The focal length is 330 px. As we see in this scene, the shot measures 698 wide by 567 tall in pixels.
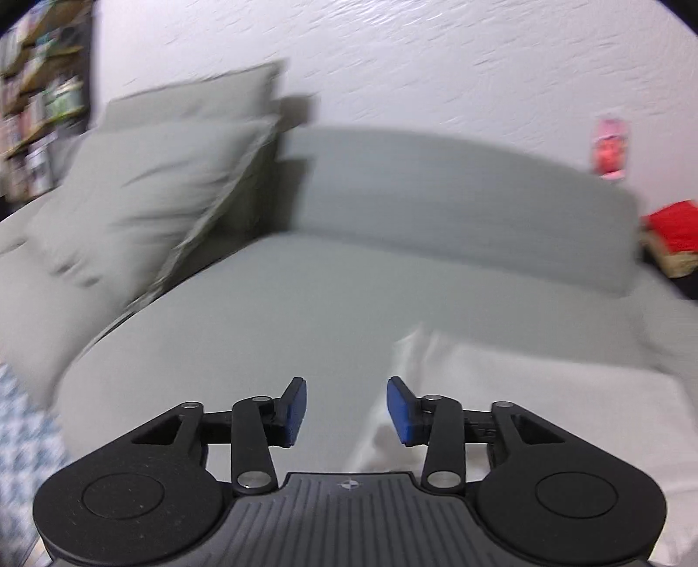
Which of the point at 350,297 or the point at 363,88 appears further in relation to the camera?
the point at 363,88

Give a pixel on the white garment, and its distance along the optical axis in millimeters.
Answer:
(567, 396), 266 millimeters

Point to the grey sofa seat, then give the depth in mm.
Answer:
(271,314), 386 mm

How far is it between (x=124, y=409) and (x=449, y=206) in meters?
0.61

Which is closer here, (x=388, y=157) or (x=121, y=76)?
(x=388, y=157)

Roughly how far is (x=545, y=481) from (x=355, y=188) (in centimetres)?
65.6

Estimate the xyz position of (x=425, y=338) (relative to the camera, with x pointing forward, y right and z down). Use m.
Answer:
(0.353, 0.082, 0.033)

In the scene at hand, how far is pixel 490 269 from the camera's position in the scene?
51.7 cm

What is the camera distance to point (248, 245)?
0.59 meters

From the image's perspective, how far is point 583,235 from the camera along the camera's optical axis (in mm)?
512

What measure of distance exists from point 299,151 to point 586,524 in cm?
76.4

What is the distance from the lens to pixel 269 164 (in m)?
0.69

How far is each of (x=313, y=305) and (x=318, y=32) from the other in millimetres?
737

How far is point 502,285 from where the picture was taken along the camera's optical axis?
476mm

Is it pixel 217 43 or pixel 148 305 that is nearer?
pixel 148 305

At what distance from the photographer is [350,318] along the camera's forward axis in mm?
384

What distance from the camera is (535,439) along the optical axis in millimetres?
77

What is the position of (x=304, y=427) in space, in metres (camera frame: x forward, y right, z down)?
(0.246, -0.037, 0.095)

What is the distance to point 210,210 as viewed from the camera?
51.2 centimetres
